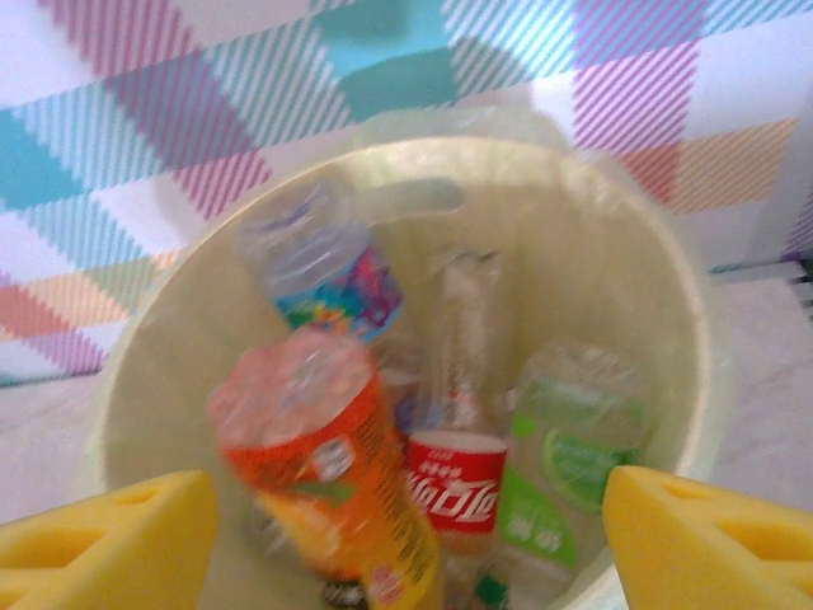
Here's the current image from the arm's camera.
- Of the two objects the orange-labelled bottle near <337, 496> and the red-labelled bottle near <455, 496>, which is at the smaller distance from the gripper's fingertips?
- the orange-labelled bottle
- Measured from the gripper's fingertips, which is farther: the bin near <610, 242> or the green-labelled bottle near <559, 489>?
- the bin
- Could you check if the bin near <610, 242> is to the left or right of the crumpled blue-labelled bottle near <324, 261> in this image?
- right
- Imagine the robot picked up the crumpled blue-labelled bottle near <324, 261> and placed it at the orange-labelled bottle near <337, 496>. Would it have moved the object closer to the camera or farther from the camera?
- closer
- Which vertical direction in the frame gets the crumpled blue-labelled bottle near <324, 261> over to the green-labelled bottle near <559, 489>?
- down
